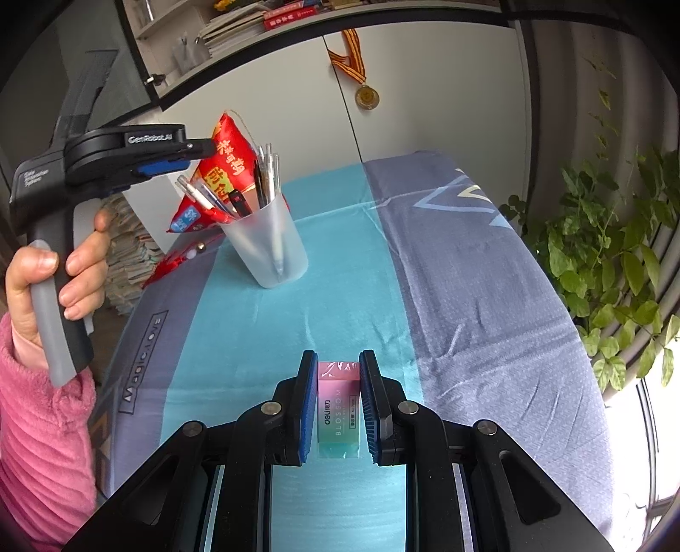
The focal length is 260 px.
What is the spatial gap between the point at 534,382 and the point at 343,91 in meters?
0.682

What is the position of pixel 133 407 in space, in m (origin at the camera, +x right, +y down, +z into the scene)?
(-0.246, 0.141, 0.220)

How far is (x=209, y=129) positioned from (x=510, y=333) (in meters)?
0.803

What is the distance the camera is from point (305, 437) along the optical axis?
7.2 cm

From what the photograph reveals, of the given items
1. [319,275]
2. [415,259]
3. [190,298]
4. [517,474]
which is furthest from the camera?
[190,298]

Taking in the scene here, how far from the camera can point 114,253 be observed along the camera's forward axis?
959 millimetres

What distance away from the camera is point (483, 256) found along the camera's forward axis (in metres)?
0.236

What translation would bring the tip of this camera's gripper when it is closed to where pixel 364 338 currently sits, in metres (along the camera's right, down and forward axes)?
(0.021, 0.004, 0.087)

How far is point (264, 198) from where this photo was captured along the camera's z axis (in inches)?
9.81

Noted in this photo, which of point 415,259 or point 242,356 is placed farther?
point 415,259

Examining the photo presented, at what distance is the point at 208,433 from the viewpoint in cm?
6.7

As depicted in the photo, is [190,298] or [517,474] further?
[190,298]

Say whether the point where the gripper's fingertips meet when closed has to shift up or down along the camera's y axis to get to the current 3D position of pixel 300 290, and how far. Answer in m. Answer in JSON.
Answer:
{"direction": "up", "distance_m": 0.036}

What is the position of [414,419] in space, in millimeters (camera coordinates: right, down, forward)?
(24, 40, 71)

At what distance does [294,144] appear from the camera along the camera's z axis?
62.3 cm

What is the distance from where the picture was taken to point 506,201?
2.299 ft

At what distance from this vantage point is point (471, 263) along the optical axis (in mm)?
235

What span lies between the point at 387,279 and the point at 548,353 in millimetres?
164

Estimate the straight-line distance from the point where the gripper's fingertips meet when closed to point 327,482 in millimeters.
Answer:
96

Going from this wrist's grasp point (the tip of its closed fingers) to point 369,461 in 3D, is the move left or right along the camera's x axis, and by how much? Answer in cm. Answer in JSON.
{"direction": "right", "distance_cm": 2.0}

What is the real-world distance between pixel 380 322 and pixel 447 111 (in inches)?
24.97

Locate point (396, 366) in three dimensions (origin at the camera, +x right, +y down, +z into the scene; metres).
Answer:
(0.045, 0.057, 0.189)

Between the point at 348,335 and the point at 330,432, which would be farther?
the point at 348,335

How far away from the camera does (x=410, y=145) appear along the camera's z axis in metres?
0.614

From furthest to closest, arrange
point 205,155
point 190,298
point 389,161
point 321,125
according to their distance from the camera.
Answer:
point 321,125 → point 389,161 → point 190,298 → point 205,155

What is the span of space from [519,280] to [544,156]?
2.315 feet

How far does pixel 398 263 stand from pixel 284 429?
0.218 m
